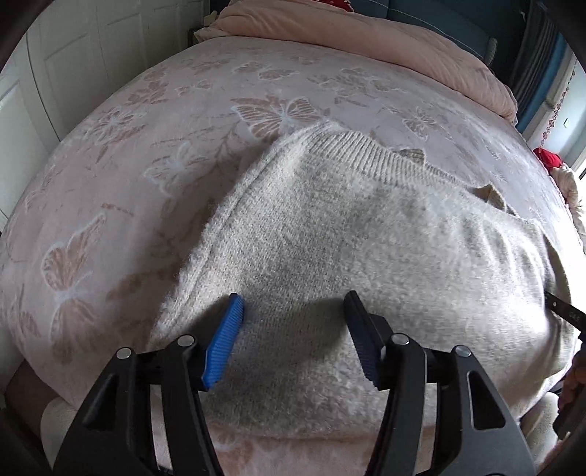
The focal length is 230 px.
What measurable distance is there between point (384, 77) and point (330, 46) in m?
0.305

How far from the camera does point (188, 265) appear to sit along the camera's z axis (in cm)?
10.6

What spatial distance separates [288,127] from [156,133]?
0.145 metres

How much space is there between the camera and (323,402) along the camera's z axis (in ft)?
0.284

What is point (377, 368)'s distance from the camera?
0.063m

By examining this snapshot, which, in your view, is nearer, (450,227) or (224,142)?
(450,227)

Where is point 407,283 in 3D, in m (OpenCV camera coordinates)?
(0.071, 0.028, 0.124)

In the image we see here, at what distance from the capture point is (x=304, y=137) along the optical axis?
18.5 centimetres

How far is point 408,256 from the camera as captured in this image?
135 millimetres

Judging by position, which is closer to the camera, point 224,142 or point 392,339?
point 392,339

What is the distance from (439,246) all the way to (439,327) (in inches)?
2.45

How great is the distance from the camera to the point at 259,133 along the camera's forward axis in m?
0.217

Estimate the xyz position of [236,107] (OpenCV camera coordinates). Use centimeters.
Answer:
(-6.7, -15.8, 23.3)

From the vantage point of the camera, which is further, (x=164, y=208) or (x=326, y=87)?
(x=326, y=87)

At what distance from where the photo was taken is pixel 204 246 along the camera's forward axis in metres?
0.113

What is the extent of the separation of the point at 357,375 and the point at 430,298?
0.068 m

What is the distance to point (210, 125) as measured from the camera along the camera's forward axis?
0.675 feet

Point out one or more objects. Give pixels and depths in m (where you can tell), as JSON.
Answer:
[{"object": "pink butterfly-patterned bedspread", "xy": [146, 154], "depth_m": 0.169}, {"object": "pink duvet", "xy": [366, 40]}, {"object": "fuzzy cream knitted sweater", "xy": [359, 249], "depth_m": 0.133}]
